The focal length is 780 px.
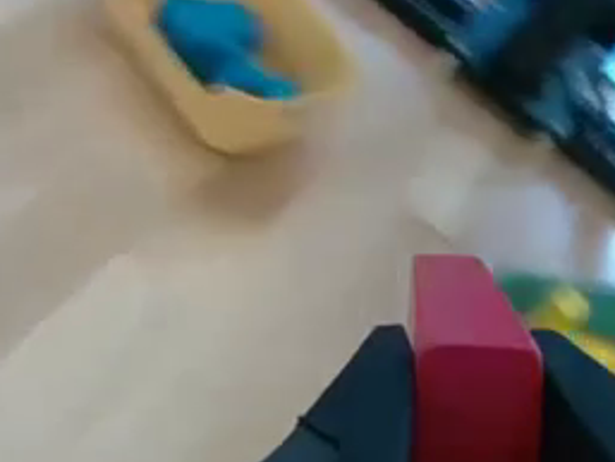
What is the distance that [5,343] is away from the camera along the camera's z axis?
0.357 m

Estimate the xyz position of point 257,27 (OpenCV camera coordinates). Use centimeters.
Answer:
(-3.1, -13.1, 50.8)

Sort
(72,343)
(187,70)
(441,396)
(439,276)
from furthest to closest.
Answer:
1. (187,70)
2. (72,343)
3. (439,276)
4. (441,396)

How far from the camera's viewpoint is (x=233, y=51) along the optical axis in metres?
0.476

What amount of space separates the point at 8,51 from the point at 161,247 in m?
0.142

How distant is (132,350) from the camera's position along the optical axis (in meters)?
0.382

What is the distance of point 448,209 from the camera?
543 millimetres

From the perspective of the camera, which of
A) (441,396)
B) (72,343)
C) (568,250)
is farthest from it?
(568,250)

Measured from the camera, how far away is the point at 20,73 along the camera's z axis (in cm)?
44.4

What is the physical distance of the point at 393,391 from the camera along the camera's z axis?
0.083 m

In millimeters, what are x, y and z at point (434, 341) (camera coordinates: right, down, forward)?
(15, 13, 88)

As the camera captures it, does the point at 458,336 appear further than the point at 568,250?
No

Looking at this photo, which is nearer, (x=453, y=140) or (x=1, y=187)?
(x=1, y=187)

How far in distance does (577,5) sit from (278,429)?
39.4 centimetres

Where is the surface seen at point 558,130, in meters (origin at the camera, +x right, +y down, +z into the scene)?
(0.213, -0.085, 0.633)

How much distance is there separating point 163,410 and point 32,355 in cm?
6.3

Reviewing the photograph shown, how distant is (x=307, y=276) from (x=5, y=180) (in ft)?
0.542

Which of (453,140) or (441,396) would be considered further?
(453,140)

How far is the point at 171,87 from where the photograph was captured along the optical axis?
462mm

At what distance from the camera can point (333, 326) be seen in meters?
0.440

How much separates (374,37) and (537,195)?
18.3 centimetres

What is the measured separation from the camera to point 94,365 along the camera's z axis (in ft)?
1.211

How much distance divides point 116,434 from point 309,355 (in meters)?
0.112
